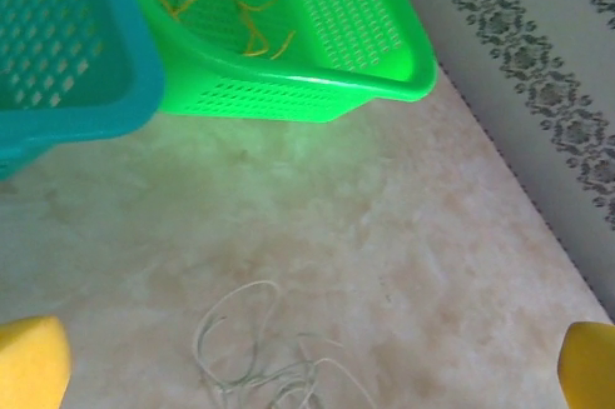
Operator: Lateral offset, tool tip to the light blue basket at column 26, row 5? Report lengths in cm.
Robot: left 14.7 cm
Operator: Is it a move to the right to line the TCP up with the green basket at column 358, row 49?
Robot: yes
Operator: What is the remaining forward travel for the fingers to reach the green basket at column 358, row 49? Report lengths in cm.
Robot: 37.4 cm
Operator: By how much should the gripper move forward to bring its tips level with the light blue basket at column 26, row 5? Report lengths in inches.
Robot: 7.4 in
